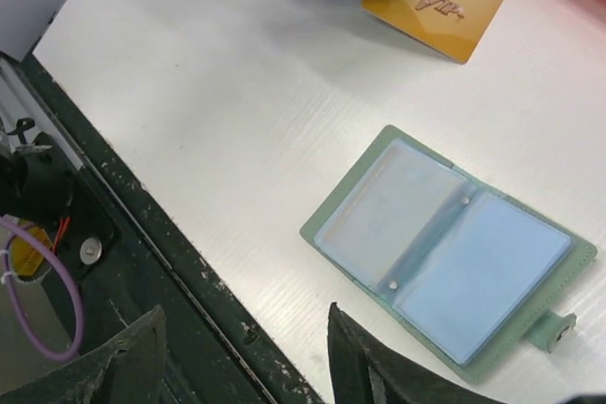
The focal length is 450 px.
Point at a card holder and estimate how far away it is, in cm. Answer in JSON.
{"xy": [470, 268], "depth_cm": 27.5}
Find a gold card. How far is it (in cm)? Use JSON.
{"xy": [449, 16], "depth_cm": 32.6}
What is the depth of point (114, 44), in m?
0.507
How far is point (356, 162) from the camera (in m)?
0.339
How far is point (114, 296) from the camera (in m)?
0.432
